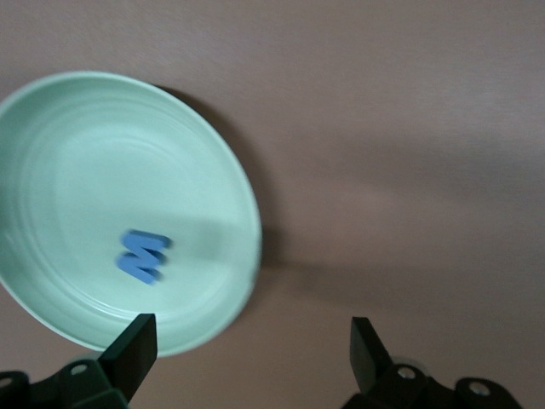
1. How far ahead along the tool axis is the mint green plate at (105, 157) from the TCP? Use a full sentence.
The forward offset of the mint green plate from the gripper's fingertips along the approach axis is 7.0 cm.
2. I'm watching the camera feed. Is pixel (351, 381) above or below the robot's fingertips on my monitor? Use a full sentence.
In the picture, pixel (351, 381) is below the robot's fingertips.
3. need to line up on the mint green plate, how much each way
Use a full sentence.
The end effector points straight at the mint green plate after shifting 10.7 cm left and 9.2 cm up.
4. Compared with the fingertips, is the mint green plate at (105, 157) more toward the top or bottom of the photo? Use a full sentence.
The mint green plate at (105, 157) is closer to the top edge than the fingertips.
